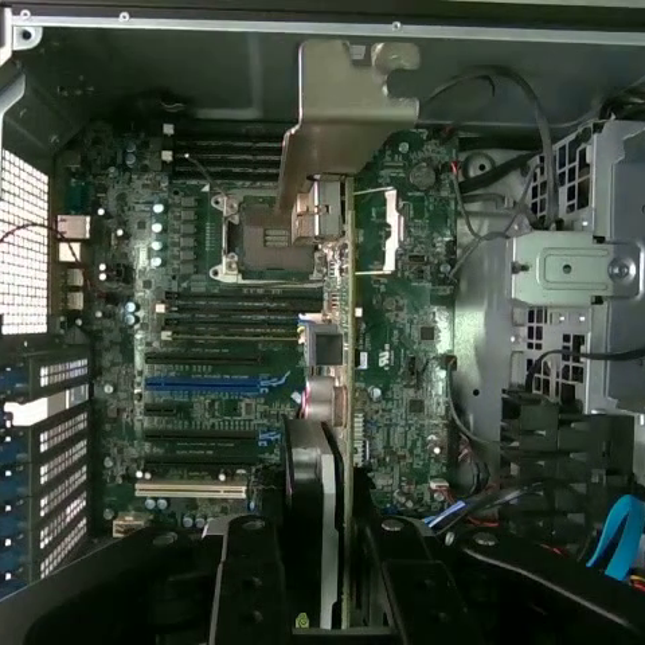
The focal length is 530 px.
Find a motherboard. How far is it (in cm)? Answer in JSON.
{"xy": [235, 316], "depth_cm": 41.5}
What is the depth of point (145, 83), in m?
0.354
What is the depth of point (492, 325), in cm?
43.5
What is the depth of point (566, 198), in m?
0.376
